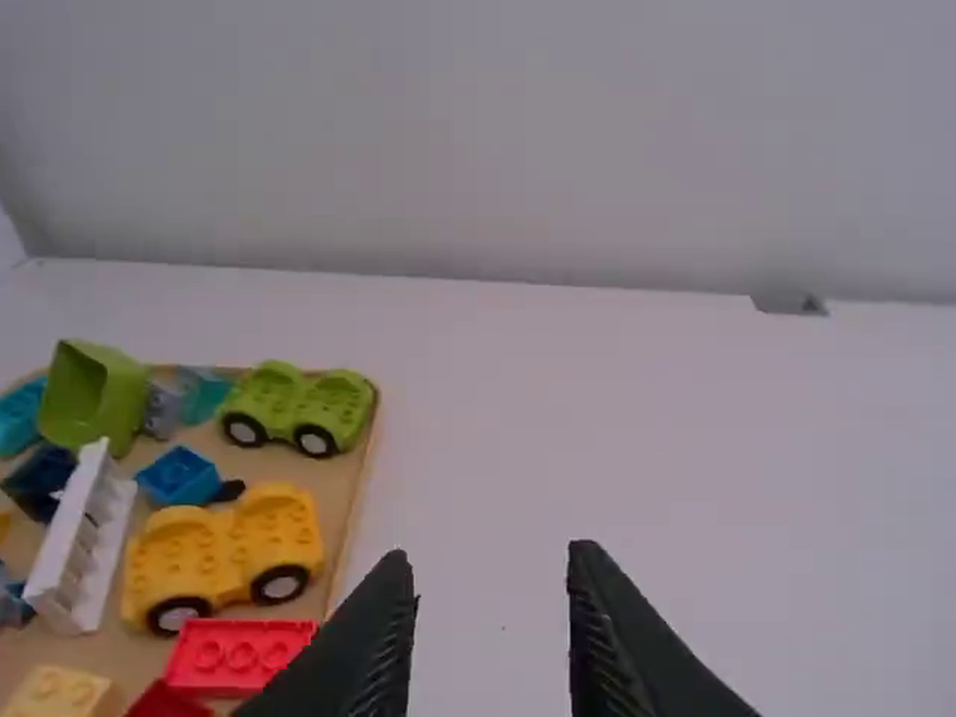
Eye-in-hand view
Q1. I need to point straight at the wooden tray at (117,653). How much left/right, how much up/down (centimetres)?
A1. left by 18.1 and down by 17.6

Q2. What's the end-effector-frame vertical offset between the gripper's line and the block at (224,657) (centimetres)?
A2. down by 16.9

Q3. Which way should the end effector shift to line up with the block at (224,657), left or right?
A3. left

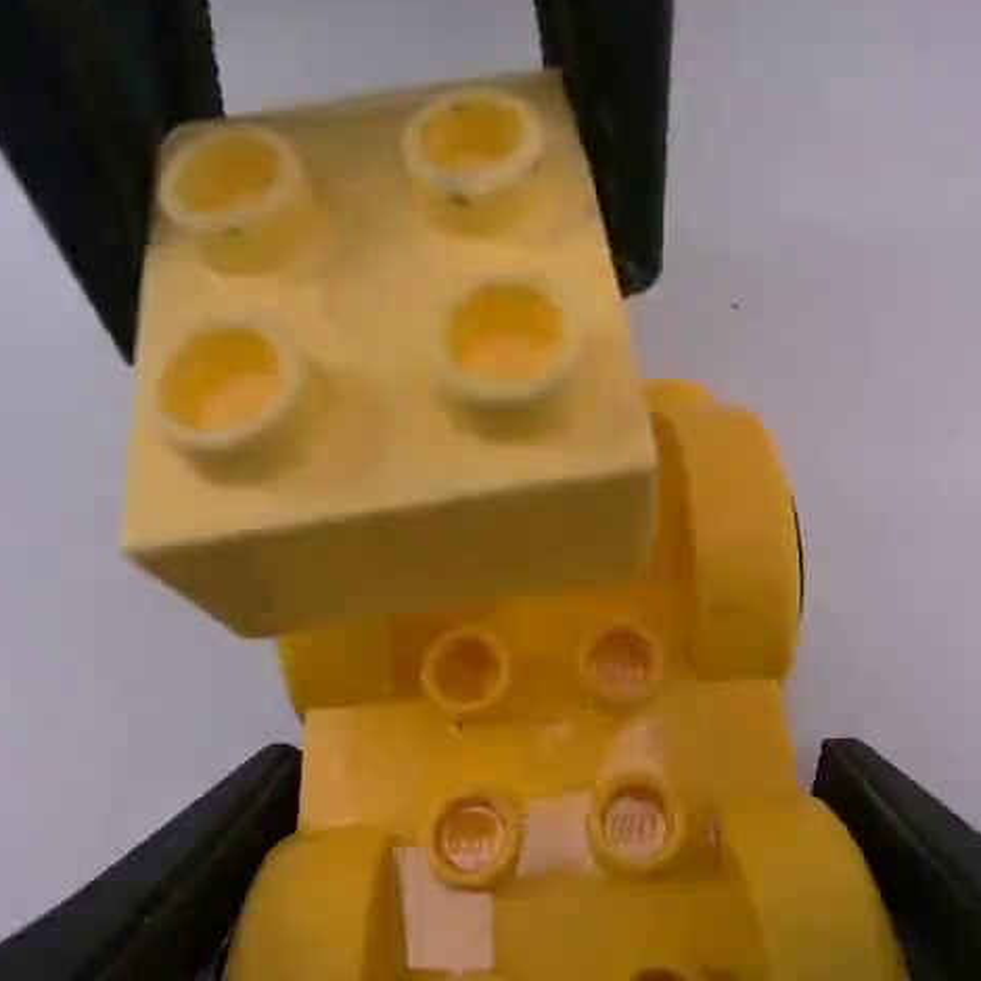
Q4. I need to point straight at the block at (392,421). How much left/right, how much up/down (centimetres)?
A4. left by 1.1 and up by 5.4

